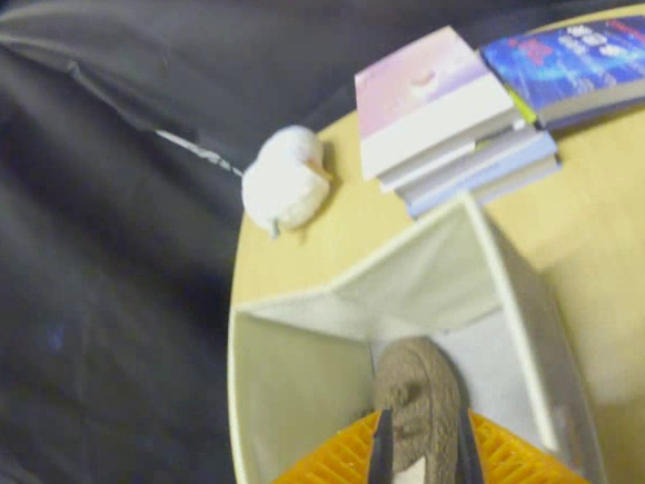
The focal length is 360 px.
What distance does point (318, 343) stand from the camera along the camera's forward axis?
30.8 centimetres

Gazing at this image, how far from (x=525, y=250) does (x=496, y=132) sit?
0.134 meters

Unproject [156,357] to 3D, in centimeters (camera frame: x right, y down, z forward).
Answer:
(-35.5, 24.6, 65.9)

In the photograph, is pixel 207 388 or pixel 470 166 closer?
pixel 470 166

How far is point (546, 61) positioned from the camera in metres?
0.307

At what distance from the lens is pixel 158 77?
693mm

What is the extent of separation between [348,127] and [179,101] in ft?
1.419

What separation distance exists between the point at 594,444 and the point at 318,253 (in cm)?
44.5

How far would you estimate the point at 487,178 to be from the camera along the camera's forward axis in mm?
335

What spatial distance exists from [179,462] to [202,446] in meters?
0.073

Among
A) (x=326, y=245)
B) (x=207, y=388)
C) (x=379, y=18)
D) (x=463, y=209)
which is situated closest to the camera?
(x=463, y=209)

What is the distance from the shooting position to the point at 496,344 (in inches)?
10.39

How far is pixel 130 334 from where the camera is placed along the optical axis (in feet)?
2.097

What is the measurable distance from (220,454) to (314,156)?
0.710 meters

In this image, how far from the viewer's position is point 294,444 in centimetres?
24.4

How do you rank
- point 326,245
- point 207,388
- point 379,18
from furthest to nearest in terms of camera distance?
1. point 207,388
2. point 379,18
3. point 326,245

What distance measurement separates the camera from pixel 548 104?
0.274 metres

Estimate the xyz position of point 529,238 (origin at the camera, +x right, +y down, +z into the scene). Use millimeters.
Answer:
(194, -7, 307)

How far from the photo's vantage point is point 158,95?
73.2 centimetres

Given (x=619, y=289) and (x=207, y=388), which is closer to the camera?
(x=619, y=289)

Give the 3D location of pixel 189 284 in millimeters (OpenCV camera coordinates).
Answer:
(-296, 95, 761)

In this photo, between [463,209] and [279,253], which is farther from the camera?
[279,253]

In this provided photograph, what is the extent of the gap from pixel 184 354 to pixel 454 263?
0.668 meters
